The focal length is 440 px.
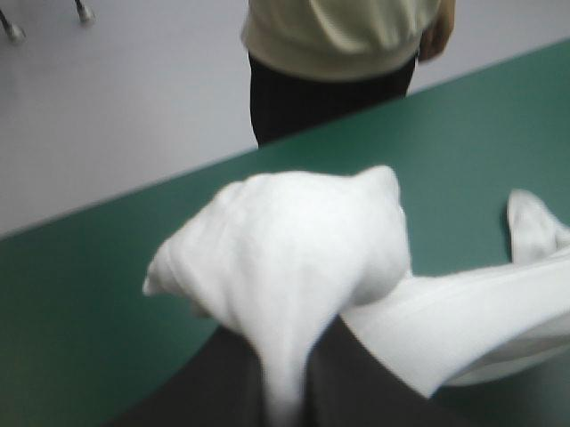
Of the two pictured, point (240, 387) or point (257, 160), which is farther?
point (257, 160)

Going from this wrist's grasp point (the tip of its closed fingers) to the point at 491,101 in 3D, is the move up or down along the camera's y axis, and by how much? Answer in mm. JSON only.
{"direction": "up", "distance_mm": 132}

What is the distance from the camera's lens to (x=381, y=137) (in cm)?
48.1

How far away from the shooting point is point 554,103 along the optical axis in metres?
0.488

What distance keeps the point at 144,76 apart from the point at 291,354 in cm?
216.0

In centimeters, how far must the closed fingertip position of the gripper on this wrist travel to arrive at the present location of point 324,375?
4.9

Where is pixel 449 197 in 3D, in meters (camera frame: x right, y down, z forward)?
(0.166, 0.005, 0.437)

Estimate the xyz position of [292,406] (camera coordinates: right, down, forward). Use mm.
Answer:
(2, 38, 78)

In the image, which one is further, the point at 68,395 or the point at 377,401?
the point at 68,395

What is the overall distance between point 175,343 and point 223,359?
0.337 m

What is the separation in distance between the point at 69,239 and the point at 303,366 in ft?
1.380

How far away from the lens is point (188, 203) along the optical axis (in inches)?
17.80

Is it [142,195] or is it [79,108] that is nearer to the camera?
[142,195]

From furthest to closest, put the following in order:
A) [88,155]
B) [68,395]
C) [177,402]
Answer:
[88,155]
[68,395]
[177,402]

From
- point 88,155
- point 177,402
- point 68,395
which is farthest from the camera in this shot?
point 88,155

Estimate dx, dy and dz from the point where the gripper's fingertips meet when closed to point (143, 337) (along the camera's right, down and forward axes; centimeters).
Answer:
(-12.3, 9.8, 27.2)

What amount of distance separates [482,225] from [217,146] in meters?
1.451

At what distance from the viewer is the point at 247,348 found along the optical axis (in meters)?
0.081

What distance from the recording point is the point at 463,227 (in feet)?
1.378

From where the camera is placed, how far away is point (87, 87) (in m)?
2.046

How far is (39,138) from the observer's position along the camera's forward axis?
73.40 inches

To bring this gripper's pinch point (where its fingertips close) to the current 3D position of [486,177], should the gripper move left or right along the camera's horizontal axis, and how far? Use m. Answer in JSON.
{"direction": "right", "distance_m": 0.204}

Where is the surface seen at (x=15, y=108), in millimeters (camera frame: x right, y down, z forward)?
(-1184, -370, 1984)

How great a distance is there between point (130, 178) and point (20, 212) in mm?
402

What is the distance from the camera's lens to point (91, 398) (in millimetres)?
371

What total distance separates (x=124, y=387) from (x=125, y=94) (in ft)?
5.996

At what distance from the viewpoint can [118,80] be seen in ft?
6.764
